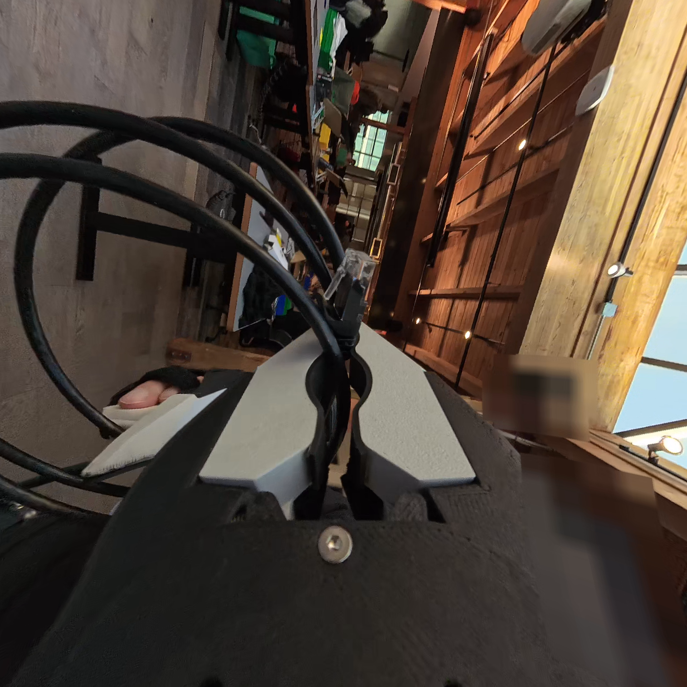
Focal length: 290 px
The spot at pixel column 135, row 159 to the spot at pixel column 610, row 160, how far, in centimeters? ~336.0 centimeters
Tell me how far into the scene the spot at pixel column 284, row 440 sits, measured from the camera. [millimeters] ~73 millimeters
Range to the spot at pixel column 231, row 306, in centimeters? ~134.1 centimeters
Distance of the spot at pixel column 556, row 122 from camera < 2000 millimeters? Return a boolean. false
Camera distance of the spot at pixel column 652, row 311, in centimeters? ~253.2 centimeters
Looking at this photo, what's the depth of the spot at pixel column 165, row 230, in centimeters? ~133.0 centimeters
